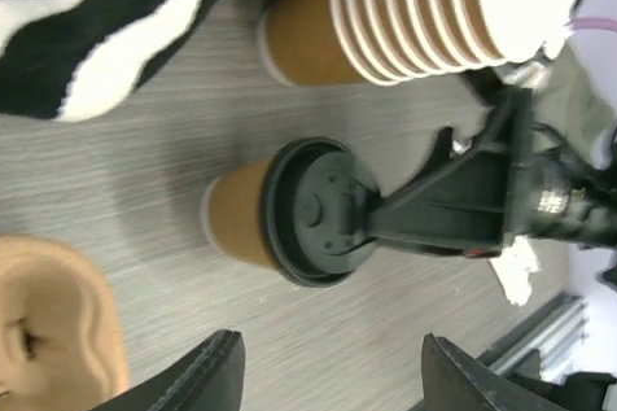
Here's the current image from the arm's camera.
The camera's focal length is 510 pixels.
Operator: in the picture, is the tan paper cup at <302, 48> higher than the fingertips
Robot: Yes
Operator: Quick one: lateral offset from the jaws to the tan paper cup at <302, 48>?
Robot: Left by 2.1 cm
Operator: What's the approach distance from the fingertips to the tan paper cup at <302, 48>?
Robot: 25.0 cm
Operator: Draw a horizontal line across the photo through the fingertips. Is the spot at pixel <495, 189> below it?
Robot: No
